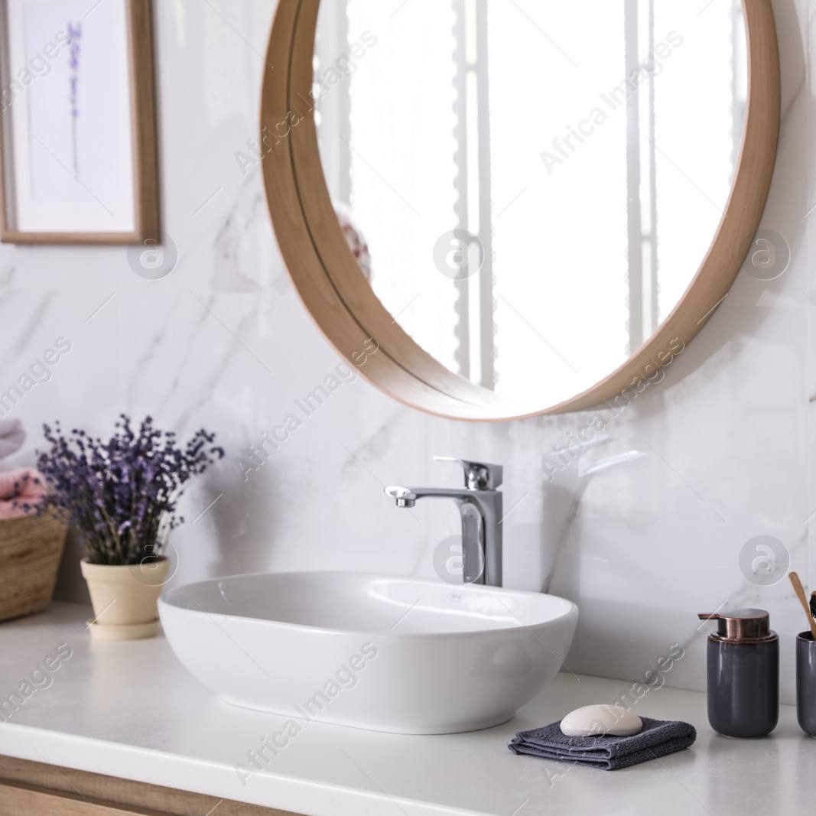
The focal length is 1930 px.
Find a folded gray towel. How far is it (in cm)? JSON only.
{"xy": [607, 746], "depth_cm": 184.1}
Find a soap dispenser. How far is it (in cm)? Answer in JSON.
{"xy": [742, 673], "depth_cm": 191.4}
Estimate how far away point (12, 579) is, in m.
2.40
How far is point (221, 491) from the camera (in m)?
2.42
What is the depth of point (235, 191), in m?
2.37
